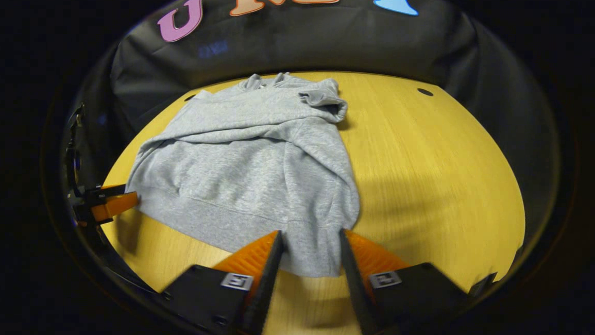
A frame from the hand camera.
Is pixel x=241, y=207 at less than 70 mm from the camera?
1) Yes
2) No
2
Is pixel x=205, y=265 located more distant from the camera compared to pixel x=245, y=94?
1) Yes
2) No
2
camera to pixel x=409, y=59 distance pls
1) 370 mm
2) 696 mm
1
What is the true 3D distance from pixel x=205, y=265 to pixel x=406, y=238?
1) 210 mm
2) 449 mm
1
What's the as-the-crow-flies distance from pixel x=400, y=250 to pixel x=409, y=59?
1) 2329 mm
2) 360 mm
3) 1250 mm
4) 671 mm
4
